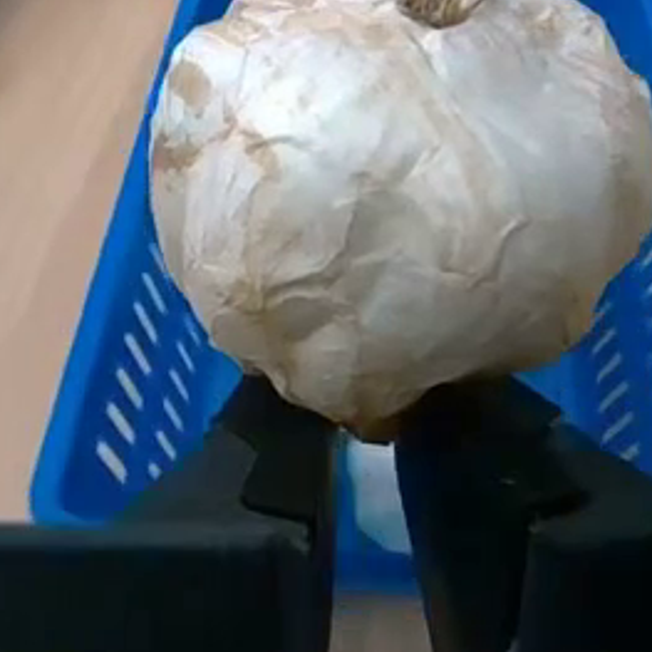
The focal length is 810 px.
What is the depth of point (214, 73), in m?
0.07
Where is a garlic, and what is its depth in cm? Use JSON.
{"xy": [407, 174], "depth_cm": 5.7}
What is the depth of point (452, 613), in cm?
7.8
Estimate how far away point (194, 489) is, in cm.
6.4
